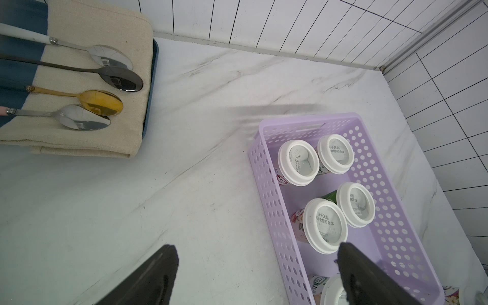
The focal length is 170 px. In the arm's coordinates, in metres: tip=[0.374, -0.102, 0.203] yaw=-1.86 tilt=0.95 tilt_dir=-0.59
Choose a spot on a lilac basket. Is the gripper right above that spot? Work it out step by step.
Lilac basket: pixel (266, 169)
Where the gripper would land: (202, 240)
Offset right in the picture ≈ 0.077 m
Offset up in the picture ≈ 0.095 m
Picture right, in the arm's axes = (cos(yaw), sin(yaw)) = (cos(-1.86), sin(-1.86)) = (-0.285, -0.958)
Picture up, in the arm's axes = (-sin(yaw), cos(yaw)) = (0.958, -0.285)
Move = offset right × picture right + offset up × picture up = 0.077 × (-0.285, -0.958) + 0.095 × (0.958, -0.285) = (0.069, -0.101) m
Goal = tip + move = (0.374, -0.102) + (0.069, -0.101) = (0.443, -0.203) m
Length of the move = √(0.069² + (-0.101)²) = 0.122 m
Lined up (within 0.02 m)? 0.122 ≥ 0.02, so no
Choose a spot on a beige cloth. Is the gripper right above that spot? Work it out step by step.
Beige cloth: pixel (92, 23)
Where the gripper would land: (202, 240)
Offset right in the picture ≈ -0.211 m
Offset up in the picture ≈ 0.295 m
Picture right, in the arm's axes = (cos(yaw), sin(yaw)) = (cos(-1.86), sin(-1.86)) = (-0.285, -0.958)
Picture up, in the arm's axes = (-sin(yaw), cos(yaw)) = (0.958, -0.285)
Move = offset right × picture right + offset up × picture up = -0.211 × (-0.285, -0.958) + 0.295 × (0.958, -0.285) = (0.343, 0.118) m
Goal = tip + move = (0.374, -0.102) + (0.343, 0.118) = (0.717, 0.016) m
Length of the move = √(0.343² + 0.118²) = 0.363 m
Lined up (within 0.02 m)? 0.363 ≥ 0.02, so no
